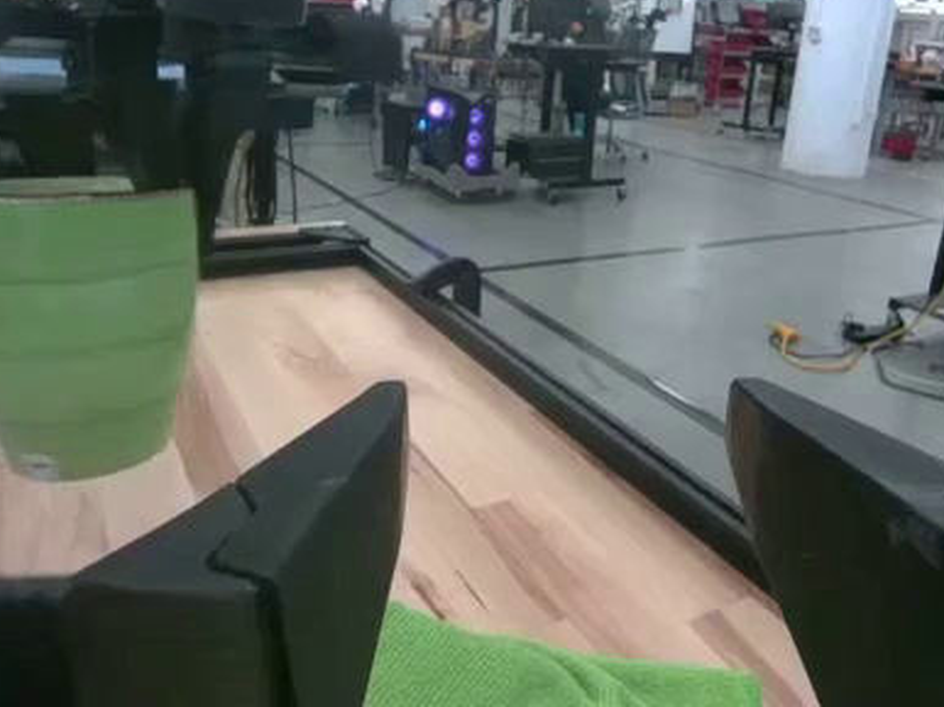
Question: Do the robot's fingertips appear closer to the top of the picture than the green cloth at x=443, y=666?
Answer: Yes.

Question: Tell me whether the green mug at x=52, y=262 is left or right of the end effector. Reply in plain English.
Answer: Should be left.

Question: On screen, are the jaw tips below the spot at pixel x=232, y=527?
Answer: No.

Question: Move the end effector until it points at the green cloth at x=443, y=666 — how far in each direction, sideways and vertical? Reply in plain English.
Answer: 0.026 metres to the left and 0.153 metres down should do it.

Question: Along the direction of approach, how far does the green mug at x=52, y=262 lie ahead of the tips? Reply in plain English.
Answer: Looks like 0.147 metres.

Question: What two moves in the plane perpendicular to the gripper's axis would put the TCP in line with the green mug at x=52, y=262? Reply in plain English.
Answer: The in-plane displacement from the gripper axis to the green mug at x=52, y=262 amounts to 0.155 metres to the left and 0.033 metres down.

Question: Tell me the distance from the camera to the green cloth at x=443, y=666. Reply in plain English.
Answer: 0.254 metres or so.

